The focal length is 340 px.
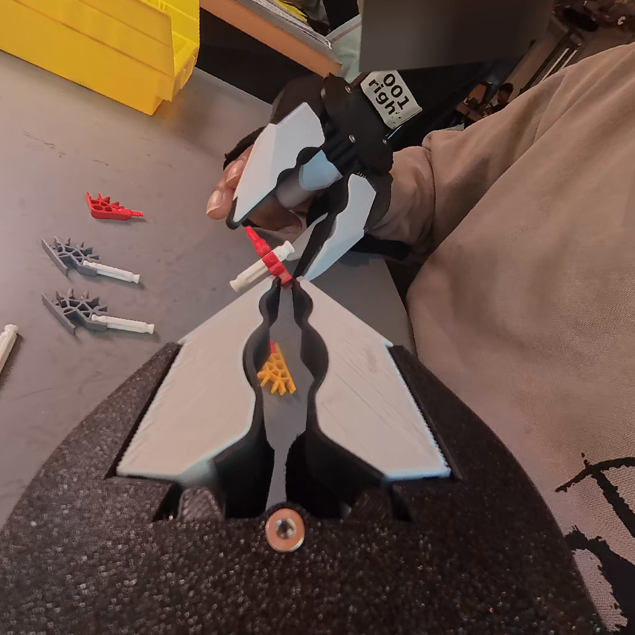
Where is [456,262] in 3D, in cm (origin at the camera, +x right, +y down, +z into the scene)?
(13.1, -5.3, 33.4)

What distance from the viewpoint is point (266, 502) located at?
0.559ft

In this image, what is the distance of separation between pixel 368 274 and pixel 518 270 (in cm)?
14.7

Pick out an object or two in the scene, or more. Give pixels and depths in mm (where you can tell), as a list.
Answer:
- small red connector (274, 262): 151 mm
- short red rod (253, 240)
- yellow connector (276, 374): 222 mm

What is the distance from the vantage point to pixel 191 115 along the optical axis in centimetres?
43.7

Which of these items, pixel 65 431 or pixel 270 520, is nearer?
pixel 270 520

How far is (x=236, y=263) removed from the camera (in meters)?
0.282

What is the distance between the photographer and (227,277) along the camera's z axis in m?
0.265

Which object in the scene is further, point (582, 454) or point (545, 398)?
point (545, 398)

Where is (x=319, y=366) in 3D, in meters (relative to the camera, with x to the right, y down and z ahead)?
(0.000, 0.015, 0.104)

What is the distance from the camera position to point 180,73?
1.256ft

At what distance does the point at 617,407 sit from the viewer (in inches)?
7.94

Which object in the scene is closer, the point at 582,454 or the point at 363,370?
the point at 363,370

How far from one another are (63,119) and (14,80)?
0.068 metres

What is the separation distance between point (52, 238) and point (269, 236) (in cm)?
18.1

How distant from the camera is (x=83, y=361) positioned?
0.553ft

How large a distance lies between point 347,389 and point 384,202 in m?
0.184

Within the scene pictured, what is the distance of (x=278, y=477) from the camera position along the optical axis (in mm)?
182
